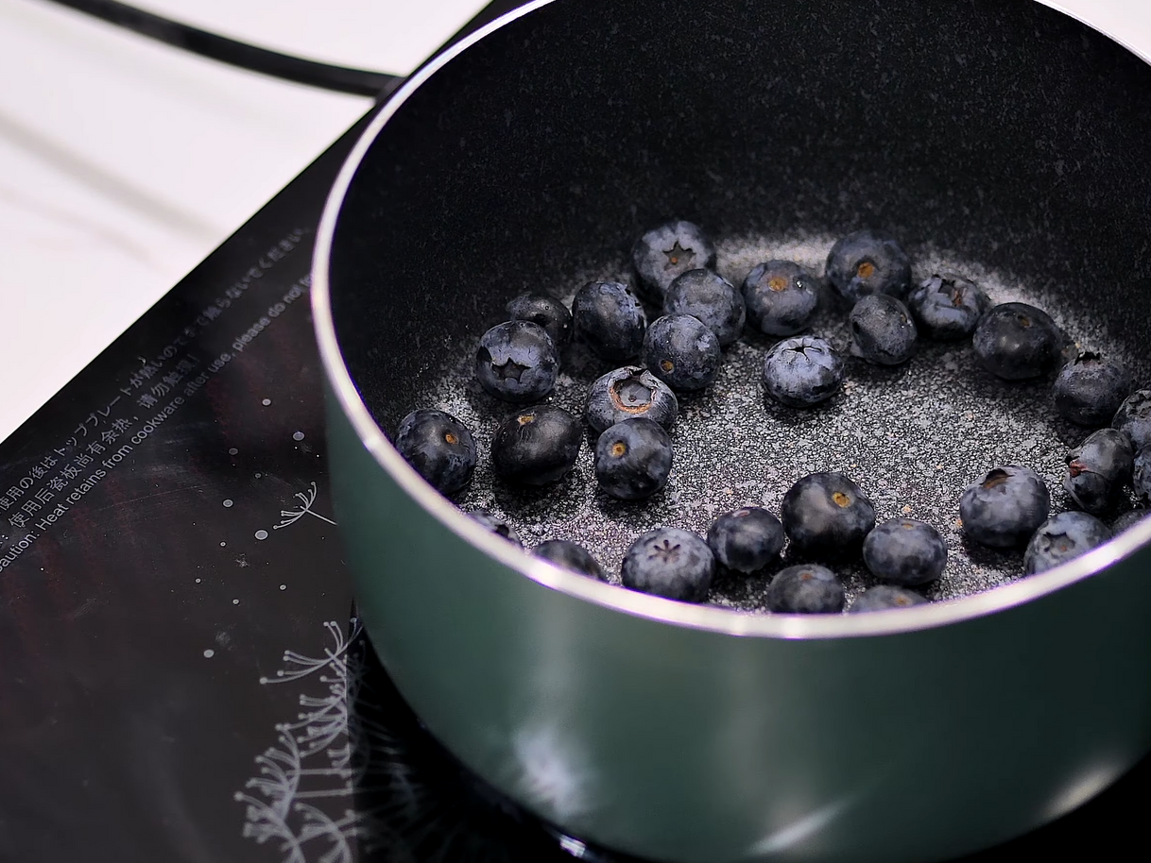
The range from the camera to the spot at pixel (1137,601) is thirty-four centimetres.
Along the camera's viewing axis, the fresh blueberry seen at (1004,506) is forty-two centimetres out.
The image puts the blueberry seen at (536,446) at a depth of forty-three centimetres.
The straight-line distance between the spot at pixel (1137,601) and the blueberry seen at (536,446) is thirteen centimetres.
